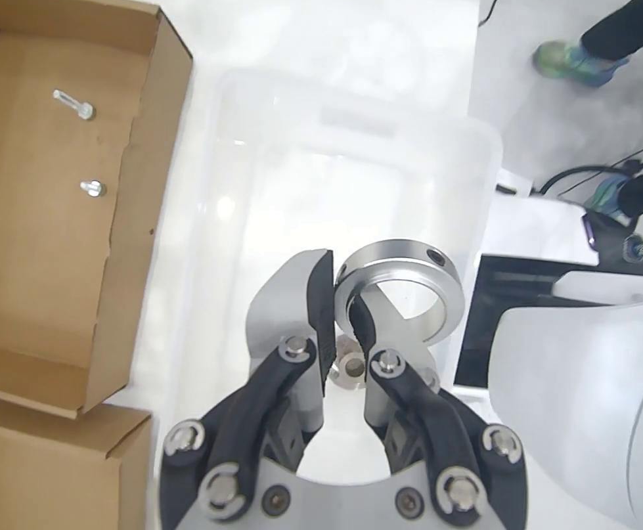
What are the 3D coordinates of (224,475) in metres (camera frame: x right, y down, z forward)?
(-0.019, 0.042, 0.060)

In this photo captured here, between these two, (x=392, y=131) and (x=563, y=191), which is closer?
(x=392, y=131)

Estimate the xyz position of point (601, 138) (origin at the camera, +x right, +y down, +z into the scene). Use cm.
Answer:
(98.7, -45.1, 101.8)

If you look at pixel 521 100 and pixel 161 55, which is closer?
pixel 161 55

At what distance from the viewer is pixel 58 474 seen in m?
0.305

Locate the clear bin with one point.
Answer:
(354,147)

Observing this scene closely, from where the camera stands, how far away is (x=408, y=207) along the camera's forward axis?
1.003 ft

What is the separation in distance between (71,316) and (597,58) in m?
1.409

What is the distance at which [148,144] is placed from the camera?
0.862 feet

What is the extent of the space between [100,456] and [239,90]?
0.320 metres

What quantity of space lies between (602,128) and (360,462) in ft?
4.512

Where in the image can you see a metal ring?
(396, 263)

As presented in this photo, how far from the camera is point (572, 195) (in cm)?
101.8

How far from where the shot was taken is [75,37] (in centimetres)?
29.3

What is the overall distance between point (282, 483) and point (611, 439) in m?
0.272

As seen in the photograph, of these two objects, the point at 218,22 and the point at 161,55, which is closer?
the point at 161,55

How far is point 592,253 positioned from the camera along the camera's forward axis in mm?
687

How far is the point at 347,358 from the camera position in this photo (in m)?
0.283

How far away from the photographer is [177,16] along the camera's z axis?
30.0 centimetres
